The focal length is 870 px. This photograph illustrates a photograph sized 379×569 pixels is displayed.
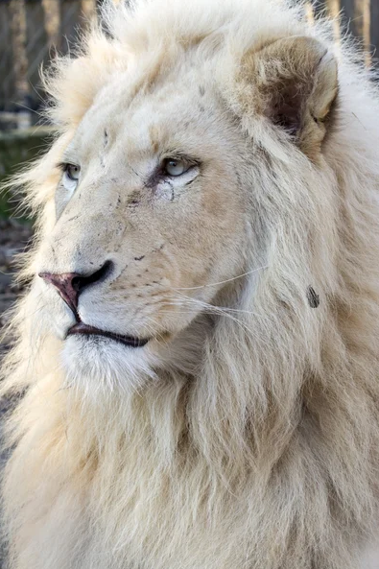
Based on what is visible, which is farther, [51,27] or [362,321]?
[51,27]

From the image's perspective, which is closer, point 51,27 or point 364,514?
point 364,514

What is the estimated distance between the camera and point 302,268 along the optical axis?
6.49 feet

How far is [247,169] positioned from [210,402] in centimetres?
55

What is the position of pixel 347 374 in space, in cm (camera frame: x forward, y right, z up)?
(204, 37, -21)

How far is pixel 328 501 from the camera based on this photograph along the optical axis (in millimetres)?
2038

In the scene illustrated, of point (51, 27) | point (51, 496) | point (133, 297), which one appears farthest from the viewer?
point (51, 27)

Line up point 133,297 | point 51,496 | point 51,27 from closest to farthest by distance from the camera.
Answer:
point 133,297 < point 51,496 < point 51,27

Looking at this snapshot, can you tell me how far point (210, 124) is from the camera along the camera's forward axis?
6.72 ft

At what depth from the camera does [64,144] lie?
8.04 feet

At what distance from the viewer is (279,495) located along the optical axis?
202 centimetres

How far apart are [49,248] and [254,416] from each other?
0.61m

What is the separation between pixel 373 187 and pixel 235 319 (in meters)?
0.51

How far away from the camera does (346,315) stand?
6.78 feet

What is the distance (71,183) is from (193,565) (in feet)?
3.32

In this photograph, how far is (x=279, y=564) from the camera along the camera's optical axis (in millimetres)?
1994

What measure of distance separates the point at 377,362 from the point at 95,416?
2.30ft

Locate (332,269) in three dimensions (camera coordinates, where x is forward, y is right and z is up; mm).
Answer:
(2020, 332, 36)

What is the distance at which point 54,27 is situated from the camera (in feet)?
21.9

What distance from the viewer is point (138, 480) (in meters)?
2.11

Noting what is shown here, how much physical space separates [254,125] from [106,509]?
3.30ft

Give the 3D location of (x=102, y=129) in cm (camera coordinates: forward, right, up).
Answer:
(214, -21, 38)
